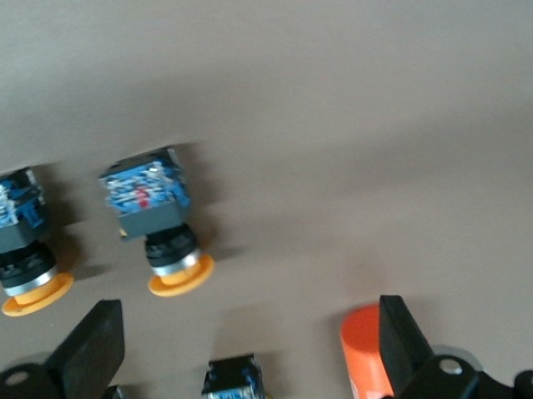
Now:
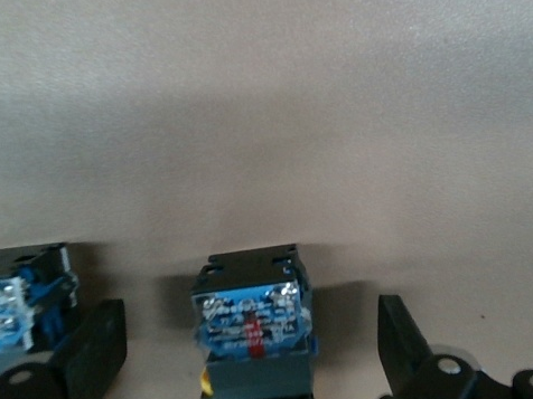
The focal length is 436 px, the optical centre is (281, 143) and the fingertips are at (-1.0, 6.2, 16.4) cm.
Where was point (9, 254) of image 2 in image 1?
out of view
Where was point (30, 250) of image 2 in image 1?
[7, 173]
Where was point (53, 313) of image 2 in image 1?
[28, 206]
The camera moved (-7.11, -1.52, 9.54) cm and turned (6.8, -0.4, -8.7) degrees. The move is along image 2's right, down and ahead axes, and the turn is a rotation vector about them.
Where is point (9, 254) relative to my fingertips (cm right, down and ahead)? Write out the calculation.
Same point in image 1: out of view, so can't triangulate
Depth by eye ≈ 15.1 cm
Right of the camera = (x - centre x) × depth / focal length = (9 - 281) × 15.1 / 436 = -9.4 cm
Down from the camera = (y - centre y) × depth / focal length = (254 - 143) × 15.1 / 436 = 3.8 cm
From the fingertips = (right, down, depth) - fingertips = (-9.4, 3.8, 15.1) - (-1.0, 6.2, 16.4) = (-8.4, -2.4, -1.3) cm
Between the fingers? no
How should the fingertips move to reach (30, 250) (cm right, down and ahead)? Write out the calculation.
Same point in image 1: (7, 173)
Lens distortion: small
With the camera's turn undone = (7, 173) rotated by (-6.8, 0.4, 8.7) degrees = (3, 183)
Shift in y = 183 - 250 = -67 px
Pixels from centre = 183 - 143 = 40 px
Depth = (focal length × move down - pixels from centre × move ahead) / shift = (436 × (-1.52) - 40 × 9.54) / (-67) = (-662.72 - 381.6) / (-67) = -1044.32 / (-67) = 15.6 cm
Right of the camera = (x - centre x) × depth / focal length = (30 - 281) × 15.6 / 436 = -9.0 cm
Down from the camera = (y - centre y) × depth / focal length = (250 - 143) × 15.6 / 436 = 3.8 cm
From the fingertips = (right, down, depth) - fingertips = (-9.0, 3.8, 15.6) - (-1.0, 6.2, 16.4) = (-8.0, -2.4, -0.8) cm
Between the fingers? no
